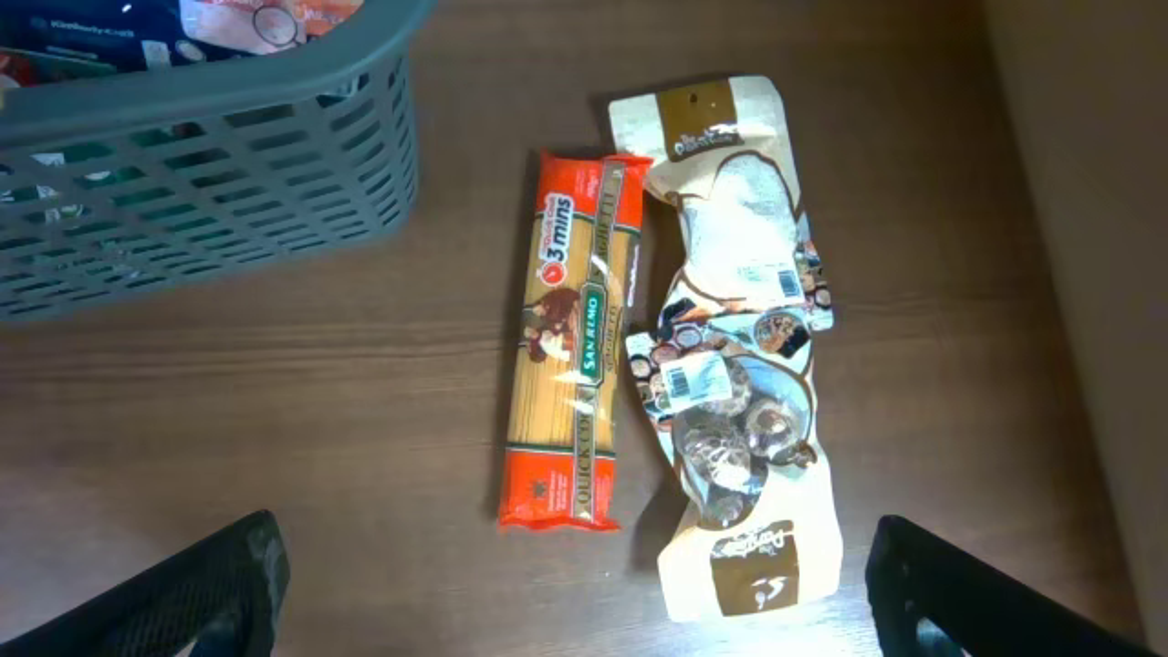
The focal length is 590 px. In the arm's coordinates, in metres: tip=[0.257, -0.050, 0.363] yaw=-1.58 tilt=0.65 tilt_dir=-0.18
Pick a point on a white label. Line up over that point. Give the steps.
White label: at (696, 375)
Where the gripper would land: (519, 475)
Offset right in the image ≈ 0.136 m
Offset up in the image ≈ 0.076 m
Image right, in the arm's axes = (cos(yaw), sin(yaw)) = (cos(-1.58), sin(-1.58)) = (-0.009, -1.000)
Image up, in the arm's axes = (-sin(yaw), cos(yaw)) = (1.000, -0.009)
Move = offset right × image right + offset up × image up = 0.136 × (-0.009, -1.000) + 0.076 × (1.000, -0.009) = (0.075, -0.137) m
New position = tip + move = (0.257, -0.050) + (0.075, -0.137) = (0.332, -0.187) m
Length of the move = √(0.075² + (-0.137)²) = 0.156 m
Already lined up (within 0.02 m)? 0.156 ≥ 0.02, so no
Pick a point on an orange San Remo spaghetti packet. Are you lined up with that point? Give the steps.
Orange San Remo spaghetti packet: at (561, 457)
Where the gripper would land: (519, 475)
Offset right in the image ≈ 0.030 m
Offset up in the image ≈ 0.012 m
Image right, in the arm's axes = (cos(yaw), sin(yaw)) = (cos(-1.58), sin(-1.58)) = (-0.009, -1.000)
Image up, in the arm's axes = (-sin(yaw), cos(yaw)) = (1.000, -0.009)
Move = offset right × image right + offset up × image up = 0.030 × (-0.009, -1.000) + 0.012 × (1.000, -0.009) = (0.012, -0.030) m
New position = tip + move = (0.257, -0.050) + (0.012, -0.030) = (0.269, -0.080) m
Length of the move = √(0.012² + (-0.030)²) = 0.032 m
Lined up (within 0.02 m)? 0.032 ≥ 0.02, so no
